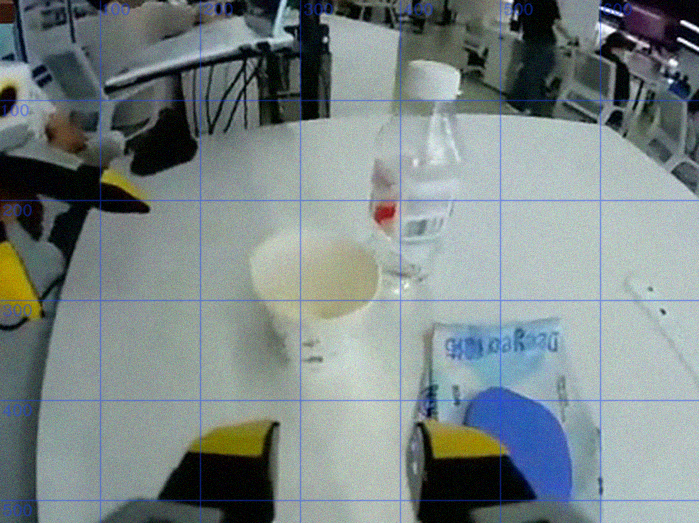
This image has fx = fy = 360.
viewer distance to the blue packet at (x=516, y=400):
20.5cm
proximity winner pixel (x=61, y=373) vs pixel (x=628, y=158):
Pixel (x=61, y=373)
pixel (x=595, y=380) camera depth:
22.8cm
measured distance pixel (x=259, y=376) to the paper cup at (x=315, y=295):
6.9cm
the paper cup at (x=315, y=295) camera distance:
22.2cm
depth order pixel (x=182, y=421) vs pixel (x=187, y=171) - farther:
Pixel (x=187, y=171)
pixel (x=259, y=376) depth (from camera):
22.7cm
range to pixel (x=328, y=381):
22.8cm
